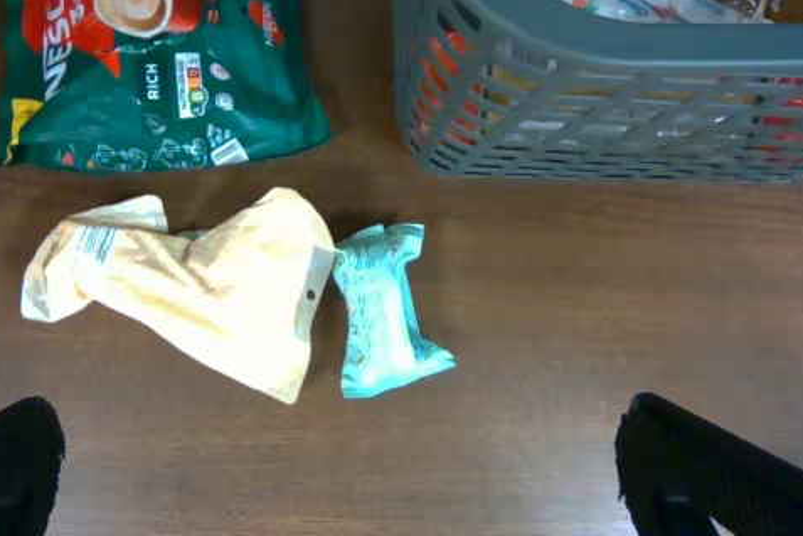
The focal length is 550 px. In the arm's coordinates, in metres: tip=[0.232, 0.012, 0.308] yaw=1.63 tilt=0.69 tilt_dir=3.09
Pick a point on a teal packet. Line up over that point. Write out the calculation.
Teal packet: pixel (393, 358)
Where the gripper would land: (315, 376)
Error right in the image ≈ 0.052 m
Error up in the image ≈ 0.013 m
Image right, in the arm's axes = (cos(yaw), sin(yaw)) = (cos(1.63), sin(1.63)) = (-0.059, 0.998)
Image up, in the arm's axes = (-sin(yaw), cos(yaw)) = (-0.998, -0.059)
Move = error right × image right + error up × image up = 0.052 × (-0.059, 0.998) + 0.013 × (-0.998, -0.059) = (-0.016, 0.051) m
Goal = tip + move = (0.232, 0.012) + (-0.016, 0.051) = (0.216, 0.063) m
Distance to move = √((-0.016)² + 0.051²) = 0.053 m
Already lined up (within 0.02 m)? 0.053 ≥ 0.02, so no
